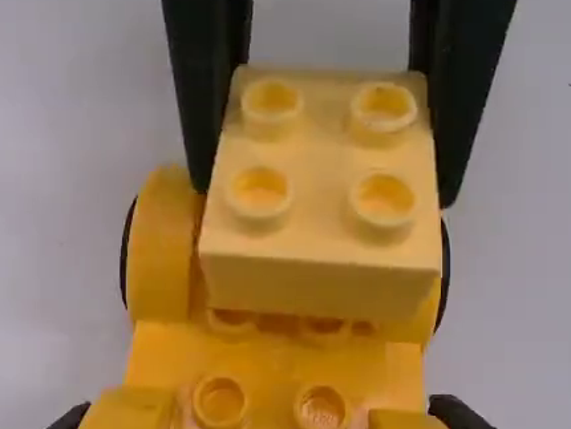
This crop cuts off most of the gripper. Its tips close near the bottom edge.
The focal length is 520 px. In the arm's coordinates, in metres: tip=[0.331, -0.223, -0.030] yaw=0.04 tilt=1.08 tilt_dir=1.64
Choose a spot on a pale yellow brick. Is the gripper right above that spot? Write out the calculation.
Pale yellow brick: at (323, 161)
Spot straight below the gripper: (263, 428)
Gap right in the picture ≈ 0.011 m
Gap up in the picture ≈ 0.027 m
Picture right, in the arm's axes = (cos(yaw), sin(yaw)) = (cos(0.04), sin(0.04)) = (0.999, 0.040)
Picture up, in the arm's axes = (-sin(yaw), cos(yaw)) = (-0.040, 0.999)
Move = gap right × picture right + gap up × picture up = 0.011 × (0.999, 0.040) + 0.027 × (-0.040, 0.999) = (0.010, 0.027) m
Target = tip + move = (0.331, -0.223) + (0.010, 0.027) = (0.341, -0.196) m
Distance to move = √(0.010² + 0.027²) = 0.029 m
Lined up (within 0.02 m)? 0.029 ≥ 0.02, so no
